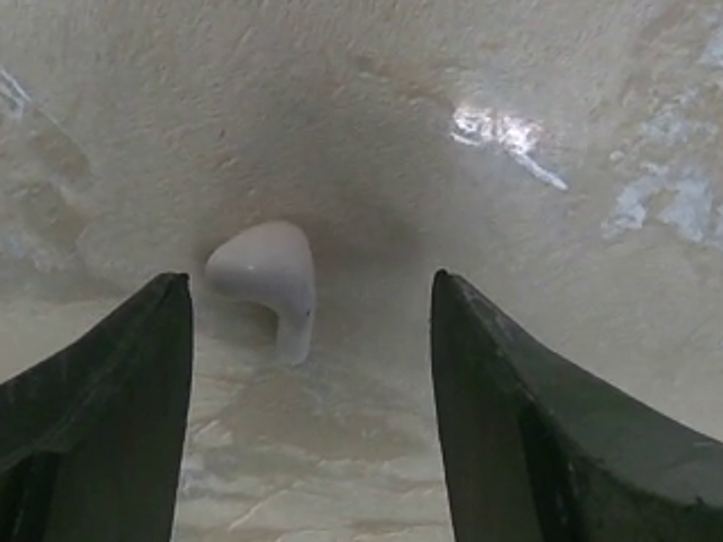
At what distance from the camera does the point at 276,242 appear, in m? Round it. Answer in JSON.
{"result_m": 0.15}

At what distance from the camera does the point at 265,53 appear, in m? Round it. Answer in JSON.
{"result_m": 0.14}

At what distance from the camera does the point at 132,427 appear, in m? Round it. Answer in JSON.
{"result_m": 0.10}

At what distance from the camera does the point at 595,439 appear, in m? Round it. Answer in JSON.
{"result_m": 0.08}

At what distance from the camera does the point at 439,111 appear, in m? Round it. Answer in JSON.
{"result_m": 0.15}

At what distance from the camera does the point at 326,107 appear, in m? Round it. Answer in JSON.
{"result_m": 0.15}

